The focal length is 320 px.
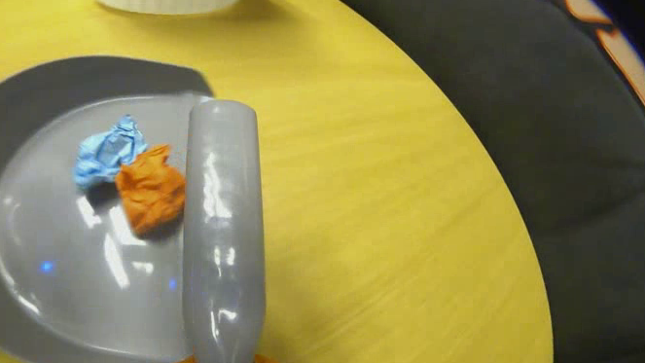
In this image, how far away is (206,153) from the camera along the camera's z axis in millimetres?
120

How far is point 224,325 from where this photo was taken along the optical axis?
92mm

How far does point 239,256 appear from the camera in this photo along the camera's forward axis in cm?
10.6

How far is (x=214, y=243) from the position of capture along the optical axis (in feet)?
0.34

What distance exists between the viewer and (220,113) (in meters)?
0.13

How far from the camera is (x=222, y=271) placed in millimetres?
100

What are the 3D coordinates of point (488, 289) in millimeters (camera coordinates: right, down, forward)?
(197, 119, 295)

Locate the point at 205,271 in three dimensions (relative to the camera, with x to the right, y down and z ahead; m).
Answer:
(-0.040, 0.036, 0.100)

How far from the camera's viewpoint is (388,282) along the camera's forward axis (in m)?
0.22

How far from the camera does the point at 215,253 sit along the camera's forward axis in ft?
0.34

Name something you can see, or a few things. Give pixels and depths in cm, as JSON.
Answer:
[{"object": "grey broom", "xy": [224, 232], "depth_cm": 10.7}]
